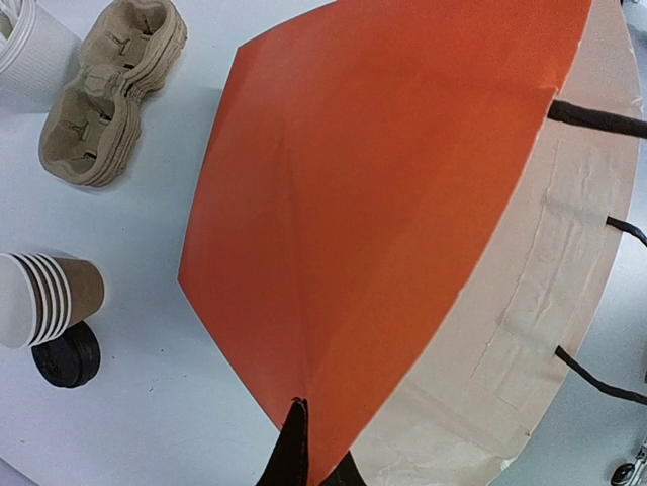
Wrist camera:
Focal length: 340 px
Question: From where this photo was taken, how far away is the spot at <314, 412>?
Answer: 8.5 cm

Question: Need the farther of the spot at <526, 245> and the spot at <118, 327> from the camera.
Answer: The spot at <118, 327>

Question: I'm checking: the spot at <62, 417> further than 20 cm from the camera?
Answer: Yes

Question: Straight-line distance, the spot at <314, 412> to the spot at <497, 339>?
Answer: 30.1 cm

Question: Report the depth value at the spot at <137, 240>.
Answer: 35.7 cm

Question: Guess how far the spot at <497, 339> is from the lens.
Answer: 31.1 cm

